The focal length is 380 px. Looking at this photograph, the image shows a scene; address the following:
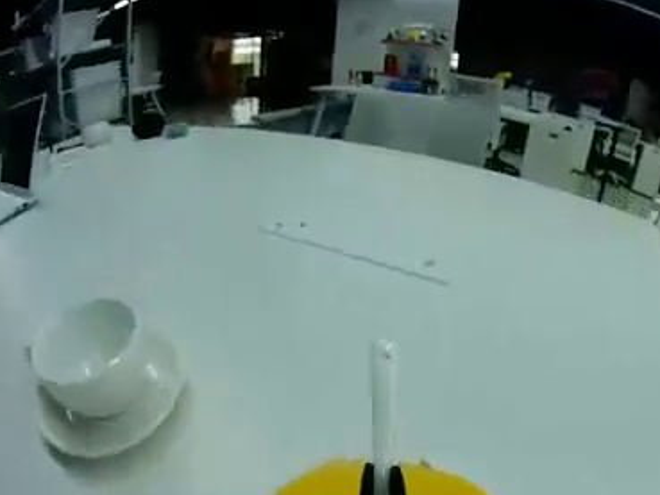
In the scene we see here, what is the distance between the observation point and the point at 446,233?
563 mm

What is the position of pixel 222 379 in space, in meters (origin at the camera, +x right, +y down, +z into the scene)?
(-0.096, 0.112, 0.305)

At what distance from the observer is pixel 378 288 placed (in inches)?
16.96

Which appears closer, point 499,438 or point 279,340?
point 499,438

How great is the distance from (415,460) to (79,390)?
0.808 feet

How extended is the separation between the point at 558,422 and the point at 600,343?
0.145m

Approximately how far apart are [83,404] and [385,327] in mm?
286

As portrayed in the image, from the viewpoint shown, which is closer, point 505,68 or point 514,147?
point 514,147

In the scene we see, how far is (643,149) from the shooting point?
11.982 ft

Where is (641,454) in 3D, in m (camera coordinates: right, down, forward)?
(0.263, 0.174, 0.204)

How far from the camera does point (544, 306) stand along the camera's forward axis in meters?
0.399

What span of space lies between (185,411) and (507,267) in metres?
0.432

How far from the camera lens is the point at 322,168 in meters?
0.841

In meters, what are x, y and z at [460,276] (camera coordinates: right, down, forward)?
(0.164, 0.035, 0.455)

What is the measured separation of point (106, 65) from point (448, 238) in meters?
2.701

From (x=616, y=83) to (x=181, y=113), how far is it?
627.0 cm

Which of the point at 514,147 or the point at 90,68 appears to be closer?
the point at 90,68

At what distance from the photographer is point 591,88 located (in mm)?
3903

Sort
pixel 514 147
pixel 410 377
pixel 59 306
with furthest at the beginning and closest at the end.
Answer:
pixel 514 147 > pixel 59 306 > pixel 410 377

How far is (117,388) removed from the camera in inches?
8.93

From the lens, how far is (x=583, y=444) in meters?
0.228

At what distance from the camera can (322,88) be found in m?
3.525

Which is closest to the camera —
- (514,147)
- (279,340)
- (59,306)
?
(279,340)
